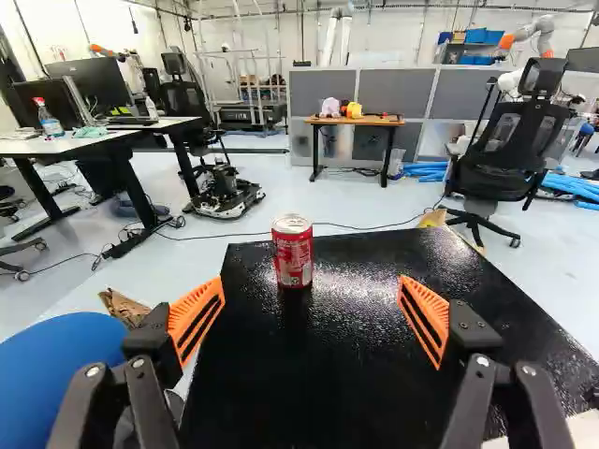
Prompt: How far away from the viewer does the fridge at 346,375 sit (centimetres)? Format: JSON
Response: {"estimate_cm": 24.7}

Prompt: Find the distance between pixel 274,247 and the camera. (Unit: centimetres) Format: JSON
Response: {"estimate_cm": 31.7}

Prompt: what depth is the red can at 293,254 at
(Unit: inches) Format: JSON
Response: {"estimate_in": 12.2}

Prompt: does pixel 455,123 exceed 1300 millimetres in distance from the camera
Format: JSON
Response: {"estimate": true}

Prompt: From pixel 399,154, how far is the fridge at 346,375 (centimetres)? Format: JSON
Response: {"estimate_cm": 302.0}

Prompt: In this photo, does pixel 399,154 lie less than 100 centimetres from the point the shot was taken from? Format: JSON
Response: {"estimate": false}

